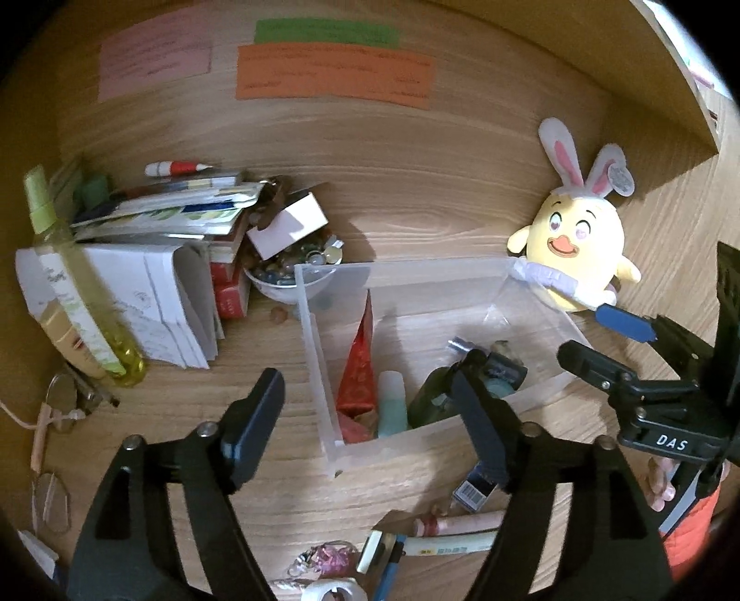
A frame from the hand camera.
Which lies at a shorter distance from the camera: pixel 135,263 or pixel 442,64? Tell me briefly.
Answer: Going with pixel 135,263.
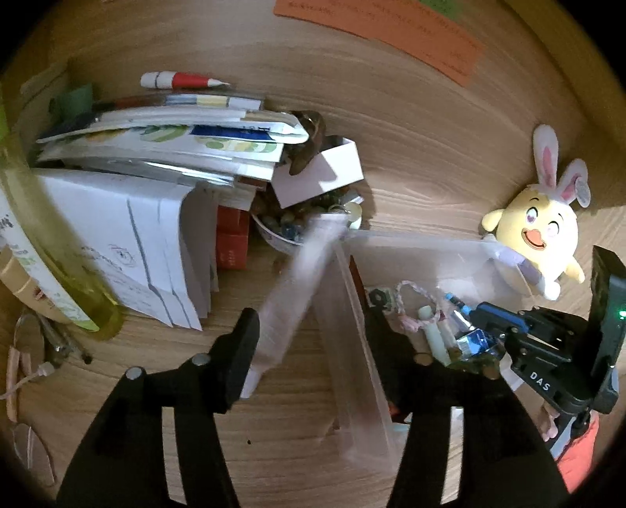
Which lies at a shorter distance from the camera: pixel 376,236 or pixel 202,178? Tell me briefly.
Answer: Going with pixel 202,178.
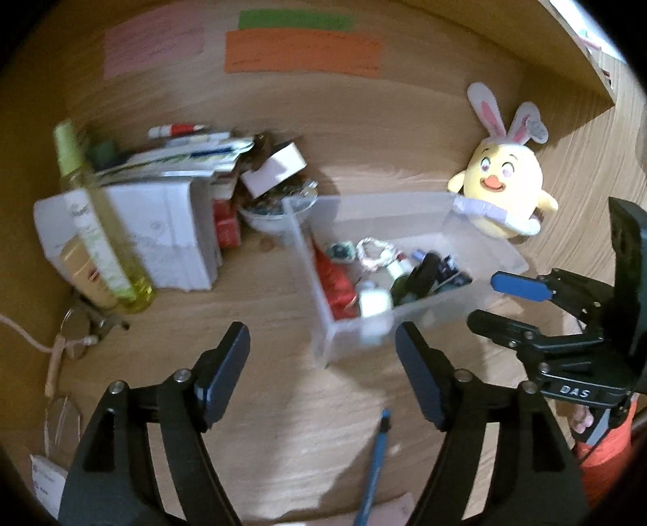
Which lies at a shorter distance from the camera: pixel 451,126 or pixel 269,425? Tell me briefly.
Answer: Going with pixel 269,425.
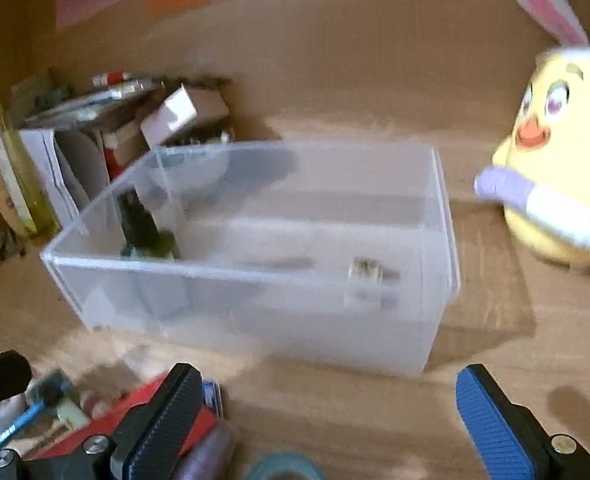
Which lies at a shorter distance from the camera: pixel 70,373 or pixel 493,22? Tell me briefly.
Answer: Going with pixel 70,373.
